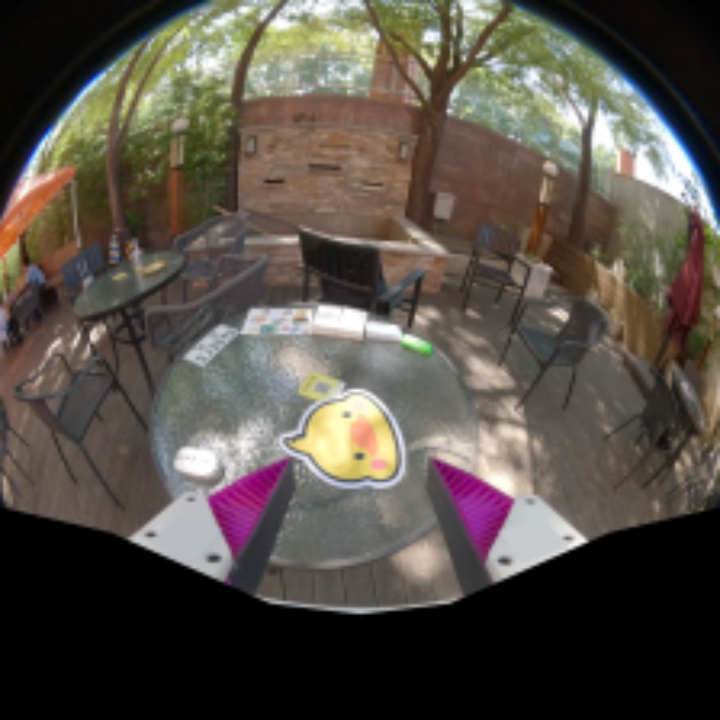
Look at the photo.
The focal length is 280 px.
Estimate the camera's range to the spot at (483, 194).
About 3.95 m
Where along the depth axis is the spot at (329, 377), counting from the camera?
About 0.68 m
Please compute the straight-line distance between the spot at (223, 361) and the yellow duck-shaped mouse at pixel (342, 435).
About 0.37 m
